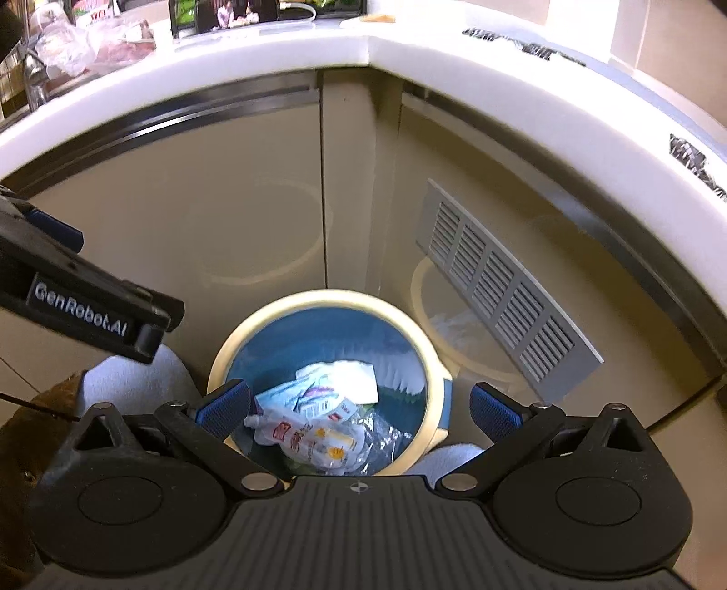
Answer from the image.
(1) whats closer to the camera the point at [224, 68] or the bin at [326, 301]
Solution: the point at [224, 68]
(2) Looking at this photo, is the point at [147, 226] farther from the camera than the point at [84, 314]? Answer yes or no.
Solution: yes
(3) How far is the point at [274, 282] from where the picture was taken, in mm?
Solution: 448mm
(4) quick q: the point at [519, 290] farther from cam than the point at [605, 116]? Answer yes or no.
Solution: yes
(5) What distance separates the point at [292, 99] from the camera, in mm?
Solution: 276mm
(6) what's the real distance the point at [519, 290] to the bin at [326, 301]
(in mm)
Solution: 242mm
